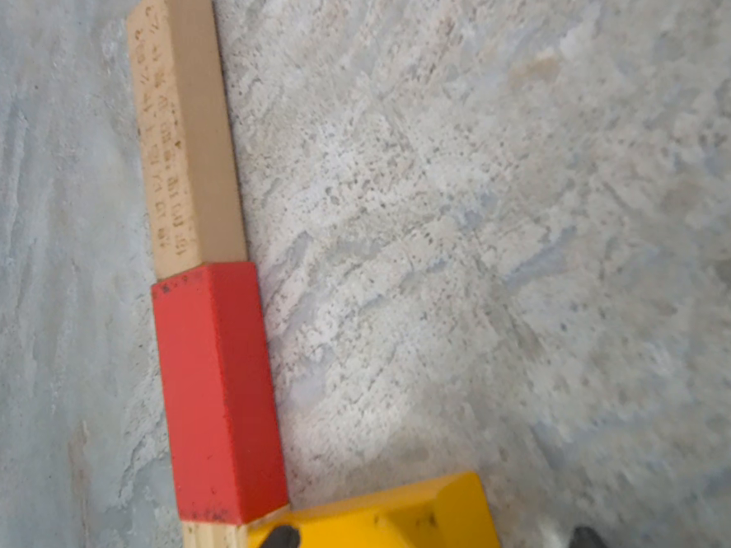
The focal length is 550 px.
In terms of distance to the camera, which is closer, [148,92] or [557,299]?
[557,299]

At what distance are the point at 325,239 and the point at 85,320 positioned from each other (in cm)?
13.6

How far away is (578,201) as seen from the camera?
0.09 m

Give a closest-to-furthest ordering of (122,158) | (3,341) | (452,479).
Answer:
(452,479) → (122,158) → (3,341)

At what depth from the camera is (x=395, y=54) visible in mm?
121

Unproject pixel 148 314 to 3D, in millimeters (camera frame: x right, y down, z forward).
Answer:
(-71, 12, 198)

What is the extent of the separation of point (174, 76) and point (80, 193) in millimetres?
99

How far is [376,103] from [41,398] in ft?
0.70

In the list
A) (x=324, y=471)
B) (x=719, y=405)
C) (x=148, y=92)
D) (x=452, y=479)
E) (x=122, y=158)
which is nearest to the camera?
(x=719, y=405)

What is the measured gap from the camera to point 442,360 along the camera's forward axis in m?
0.12

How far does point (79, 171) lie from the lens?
233 millimetres

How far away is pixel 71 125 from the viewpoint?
23.6cm

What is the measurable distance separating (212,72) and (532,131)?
99mm

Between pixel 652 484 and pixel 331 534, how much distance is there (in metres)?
0.06

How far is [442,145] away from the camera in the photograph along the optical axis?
0.373 ft

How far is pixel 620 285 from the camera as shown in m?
0.09

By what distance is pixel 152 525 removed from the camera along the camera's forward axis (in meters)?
0.20

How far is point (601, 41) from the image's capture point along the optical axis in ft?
0.29

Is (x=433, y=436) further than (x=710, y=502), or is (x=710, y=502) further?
(x=433, y=436)

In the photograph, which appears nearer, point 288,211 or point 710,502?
point 710,502

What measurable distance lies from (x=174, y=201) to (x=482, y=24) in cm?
9.3

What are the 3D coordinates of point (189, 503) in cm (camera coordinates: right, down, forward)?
(-4.4, 5.5, 15.5)

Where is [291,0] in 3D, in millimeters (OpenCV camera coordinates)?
(-18, -66, 144)
